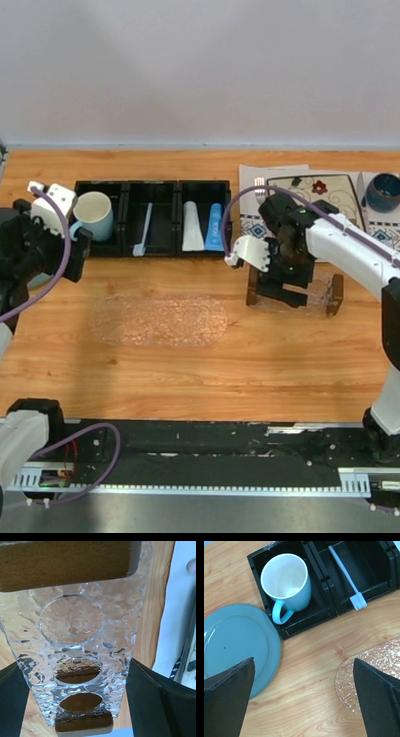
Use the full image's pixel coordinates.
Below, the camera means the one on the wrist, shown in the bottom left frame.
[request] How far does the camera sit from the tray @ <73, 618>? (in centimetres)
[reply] 8.5 cm
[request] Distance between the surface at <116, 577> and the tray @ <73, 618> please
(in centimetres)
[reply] 2.8 cm
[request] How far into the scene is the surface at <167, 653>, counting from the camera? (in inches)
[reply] 10.4 in
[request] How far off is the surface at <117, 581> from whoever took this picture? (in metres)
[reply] 0.077 m
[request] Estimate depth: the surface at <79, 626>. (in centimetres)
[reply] 8.9 cm
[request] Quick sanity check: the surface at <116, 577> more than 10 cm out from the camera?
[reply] no
